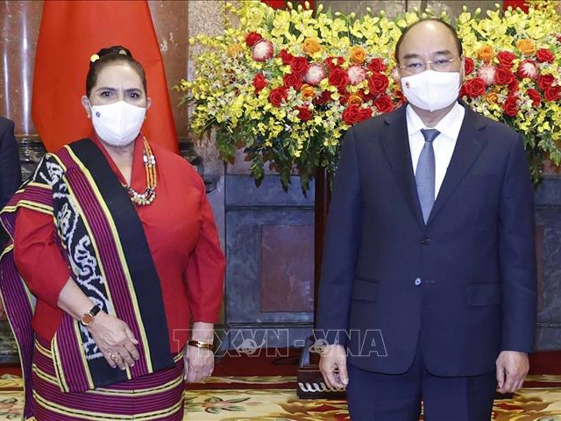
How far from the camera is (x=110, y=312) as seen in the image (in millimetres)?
2924

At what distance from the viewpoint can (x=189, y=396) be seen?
5.42 metres

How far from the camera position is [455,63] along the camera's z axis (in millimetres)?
3138

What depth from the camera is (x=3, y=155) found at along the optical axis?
4.11 metres

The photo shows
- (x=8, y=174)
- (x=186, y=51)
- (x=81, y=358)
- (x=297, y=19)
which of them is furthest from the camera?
(x=186, y=51)

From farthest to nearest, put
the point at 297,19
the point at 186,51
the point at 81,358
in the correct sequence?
the point at 186,51 > the point at 297,19 > the point at 81,358

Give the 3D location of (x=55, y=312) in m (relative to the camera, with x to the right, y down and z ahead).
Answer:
(-0.67, 0.30, 2.99)

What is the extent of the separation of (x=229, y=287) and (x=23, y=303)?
353cm

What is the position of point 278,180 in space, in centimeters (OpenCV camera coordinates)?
(-1, -20, 669)

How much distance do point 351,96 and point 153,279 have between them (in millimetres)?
2093

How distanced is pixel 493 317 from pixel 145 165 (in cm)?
115

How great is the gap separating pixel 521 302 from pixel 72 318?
1.32 m

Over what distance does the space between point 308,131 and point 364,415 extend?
210 cm

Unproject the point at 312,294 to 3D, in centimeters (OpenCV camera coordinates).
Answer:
(21, 55, 668)

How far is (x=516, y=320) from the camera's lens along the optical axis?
9.78ft

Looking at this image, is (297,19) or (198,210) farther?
(297,19)

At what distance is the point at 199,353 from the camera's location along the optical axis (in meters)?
3.13

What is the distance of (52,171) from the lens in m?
2.96

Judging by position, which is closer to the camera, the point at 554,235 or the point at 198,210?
the point at 198,210

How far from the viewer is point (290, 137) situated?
487cm

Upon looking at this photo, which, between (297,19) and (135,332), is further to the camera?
(297,19)

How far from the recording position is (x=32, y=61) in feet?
20.6

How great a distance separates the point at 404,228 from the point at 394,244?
56mm
